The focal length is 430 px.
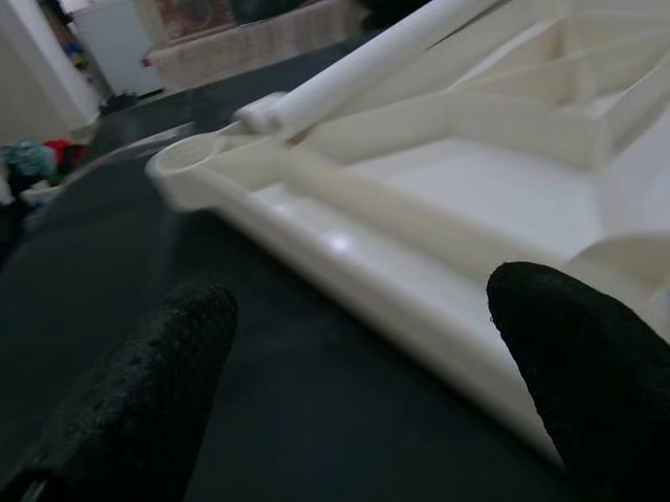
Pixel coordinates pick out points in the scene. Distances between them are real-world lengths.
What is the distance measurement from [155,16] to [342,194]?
0.960 meters

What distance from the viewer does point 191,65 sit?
100.9cm

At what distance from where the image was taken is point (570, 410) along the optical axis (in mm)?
75

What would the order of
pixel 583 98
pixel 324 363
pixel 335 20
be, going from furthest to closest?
pixel 335 20
pixel 583 98
pixel 324 363

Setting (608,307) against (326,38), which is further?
(326,38)

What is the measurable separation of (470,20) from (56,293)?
417 millimetres

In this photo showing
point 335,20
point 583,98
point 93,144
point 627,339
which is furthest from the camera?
point 335,20

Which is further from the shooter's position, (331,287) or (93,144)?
(93,144)

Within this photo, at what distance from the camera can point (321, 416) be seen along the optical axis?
7.23 inches

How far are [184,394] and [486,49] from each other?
427 mm

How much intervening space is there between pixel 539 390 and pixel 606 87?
0.344 m

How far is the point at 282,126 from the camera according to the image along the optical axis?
1.012 feet

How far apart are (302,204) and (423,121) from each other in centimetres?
12.6

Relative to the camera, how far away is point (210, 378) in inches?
3.24

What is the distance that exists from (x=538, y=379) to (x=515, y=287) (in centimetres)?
1.9

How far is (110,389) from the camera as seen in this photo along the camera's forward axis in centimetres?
6.2

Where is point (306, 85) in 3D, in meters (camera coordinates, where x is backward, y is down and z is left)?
(-0.315, -0.120, 0.024)

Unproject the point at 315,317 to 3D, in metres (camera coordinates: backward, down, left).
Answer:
(-0.229, 0.037, 0.012)

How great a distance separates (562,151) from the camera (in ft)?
0.930

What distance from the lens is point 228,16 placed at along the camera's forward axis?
3.295 feet

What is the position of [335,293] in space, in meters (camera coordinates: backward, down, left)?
(-0.233, 0.024, 0.002)

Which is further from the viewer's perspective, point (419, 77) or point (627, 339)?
point (419, 77)

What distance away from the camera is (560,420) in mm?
77
